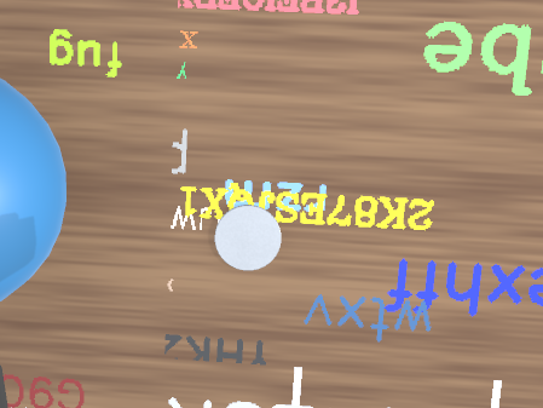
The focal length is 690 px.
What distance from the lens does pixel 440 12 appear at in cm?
20.3

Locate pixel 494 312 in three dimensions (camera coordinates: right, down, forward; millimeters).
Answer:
(67, 33, 218)

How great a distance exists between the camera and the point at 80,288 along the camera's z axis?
0.21m

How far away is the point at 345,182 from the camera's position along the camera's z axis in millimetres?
210

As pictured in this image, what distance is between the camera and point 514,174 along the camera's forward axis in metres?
0.21

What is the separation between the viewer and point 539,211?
213 mm

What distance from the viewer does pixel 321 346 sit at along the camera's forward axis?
0.714 feet

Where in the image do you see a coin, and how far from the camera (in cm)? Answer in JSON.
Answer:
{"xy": [248, 237], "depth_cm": 20.9}

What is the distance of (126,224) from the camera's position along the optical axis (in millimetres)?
209

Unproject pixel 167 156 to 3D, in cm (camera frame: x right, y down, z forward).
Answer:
(-3.1, -1.4, 20.6)

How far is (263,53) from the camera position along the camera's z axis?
0.664ft
